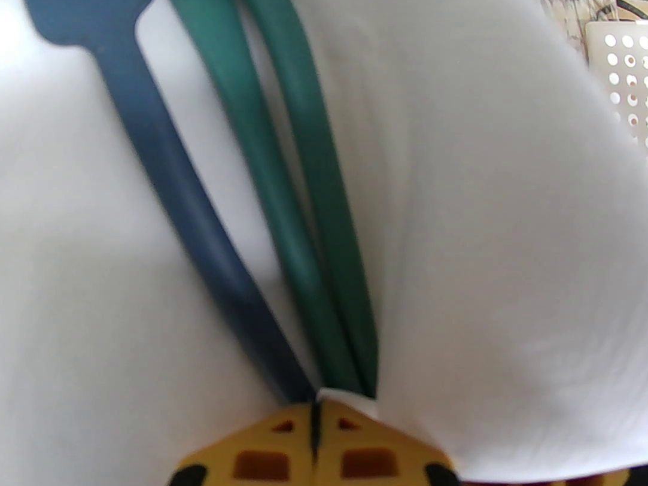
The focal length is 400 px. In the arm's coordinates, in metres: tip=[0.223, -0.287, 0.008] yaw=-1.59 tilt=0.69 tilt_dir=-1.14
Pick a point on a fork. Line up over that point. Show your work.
Fork: at (164, 166)
Spot straight below the gripper: (289, 401)
Offset right in the image ≈ -0.027 m
Offset up in the image ≈ 0.058 m
Image right, in the arm's axes = (cos(yaw), sin(yaw)) = (cos(-1.59), sin(-1.59)) = (-0.019, -1.000)
Image up, in the arm's axes = (-sin(yaw), cos(yaw)) = (1.000, -0.019)
Move = offset right × image right + offset up × image up = -0.027 × (-0.019, -1.000) + 0.058 × (1.000, -0.019) = (0.059, 0.026) m
New position = tip + move = (0.223, -0.287) + (0.059, 0.026) = (0.282, -0.261) m
Distance to move = √(0.059² + 0.026²) = 0.064 m
Lined up already (within 0.02 m)? 0.064 ≥ 0.02, so no
